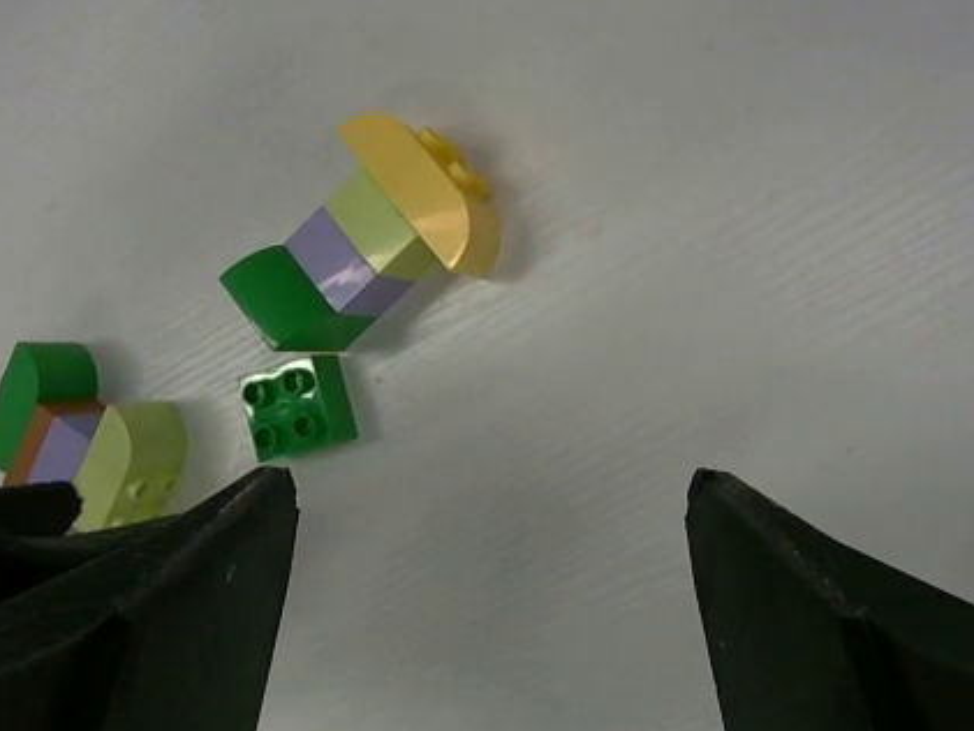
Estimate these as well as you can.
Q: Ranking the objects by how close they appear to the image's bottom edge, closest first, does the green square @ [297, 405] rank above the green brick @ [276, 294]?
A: yes
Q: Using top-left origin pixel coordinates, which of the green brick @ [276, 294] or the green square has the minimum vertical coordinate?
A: the green brick
